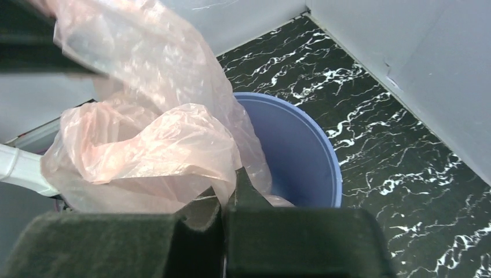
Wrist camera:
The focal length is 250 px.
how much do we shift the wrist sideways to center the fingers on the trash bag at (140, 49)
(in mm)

61 left

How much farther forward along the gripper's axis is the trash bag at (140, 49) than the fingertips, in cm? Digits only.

7.2

